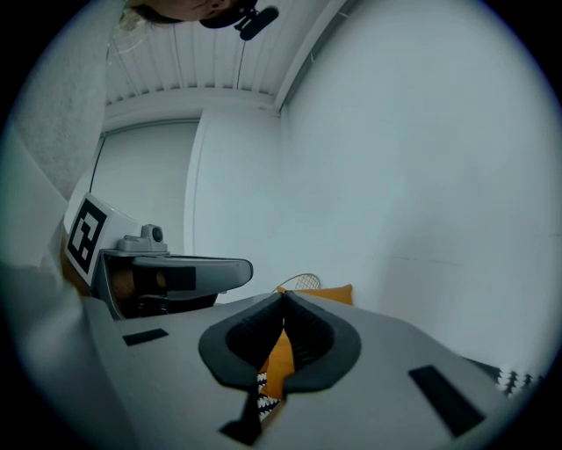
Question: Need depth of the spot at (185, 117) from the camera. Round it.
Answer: 56 inches

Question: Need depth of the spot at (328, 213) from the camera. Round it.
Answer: 40 inches

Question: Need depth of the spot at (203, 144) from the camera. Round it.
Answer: 56 inches

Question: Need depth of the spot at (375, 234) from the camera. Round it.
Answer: 25 inches

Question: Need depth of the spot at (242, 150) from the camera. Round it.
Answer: 62 inches

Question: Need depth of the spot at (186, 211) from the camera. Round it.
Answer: 51 inches

